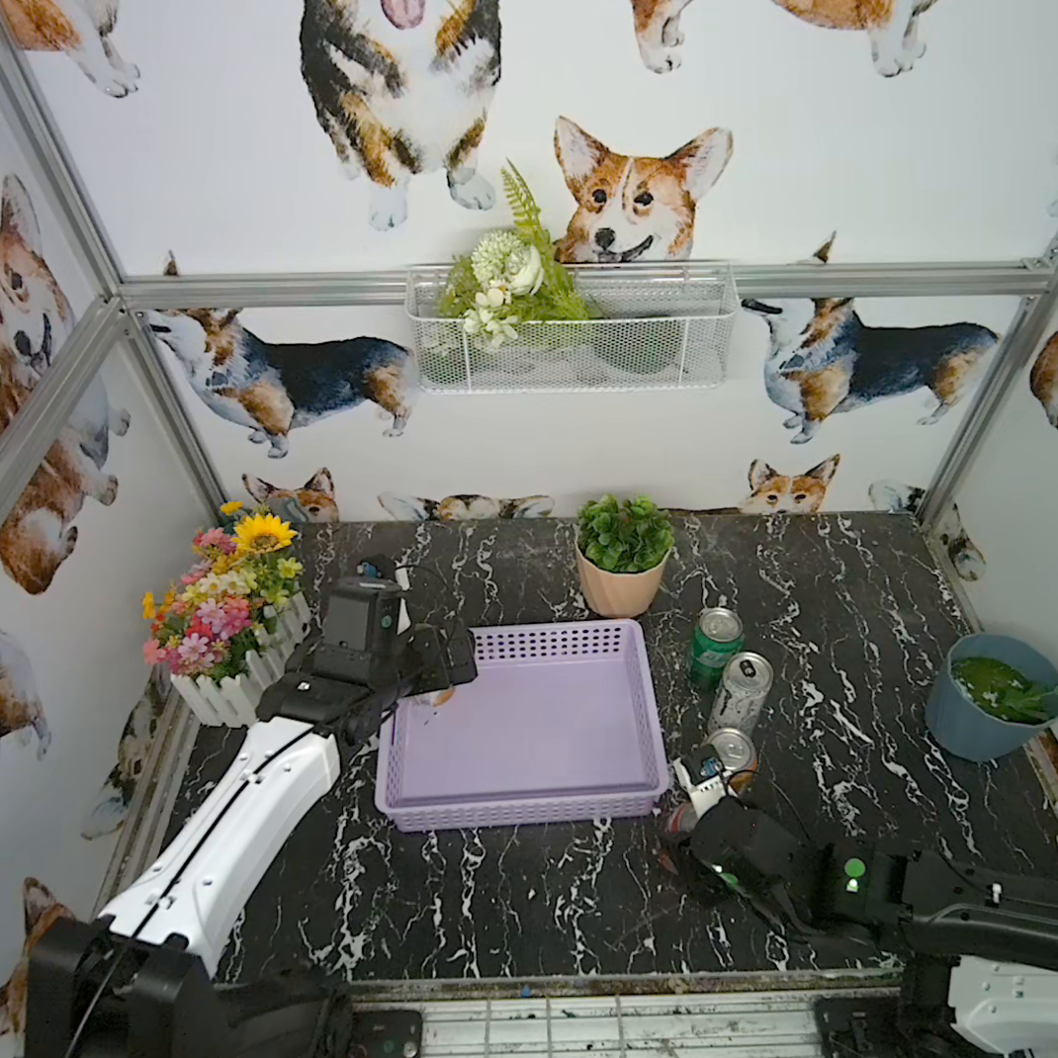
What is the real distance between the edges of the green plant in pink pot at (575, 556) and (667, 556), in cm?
12.8
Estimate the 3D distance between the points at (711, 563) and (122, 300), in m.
0.90
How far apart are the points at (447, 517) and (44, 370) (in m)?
0.61
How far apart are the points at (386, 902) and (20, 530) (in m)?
0.56
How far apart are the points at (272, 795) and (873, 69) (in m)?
0.93
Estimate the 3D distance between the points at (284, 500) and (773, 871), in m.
0.96
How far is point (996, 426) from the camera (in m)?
1.11
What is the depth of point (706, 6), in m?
0.75
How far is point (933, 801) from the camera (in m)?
0.93
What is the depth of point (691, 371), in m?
0.93
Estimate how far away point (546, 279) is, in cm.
79.7
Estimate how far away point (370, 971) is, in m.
0.81
